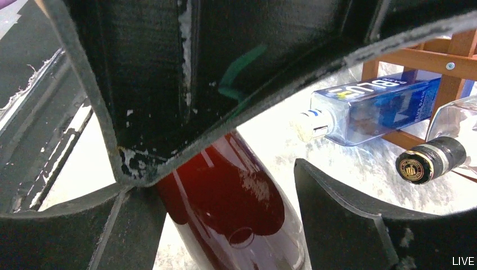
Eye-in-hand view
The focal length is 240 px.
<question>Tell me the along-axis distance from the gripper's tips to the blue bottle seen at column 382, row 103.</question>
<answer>124 millimetres.</answer>
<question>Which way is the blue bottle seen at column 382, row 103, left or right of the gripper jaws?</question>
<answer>Right.</answer>
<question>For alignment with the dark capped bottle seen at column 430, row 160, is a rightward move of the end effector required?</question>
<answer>Yes.</answer>
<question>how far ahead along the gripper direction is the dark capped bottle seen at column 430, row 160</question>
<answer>24 millimetres.</answer>
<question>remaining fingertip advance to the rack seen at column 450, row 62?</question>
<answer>140 millimetres.</answer>
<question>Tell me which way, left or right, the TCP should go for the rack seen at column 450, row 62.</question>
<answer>Right.</answer>
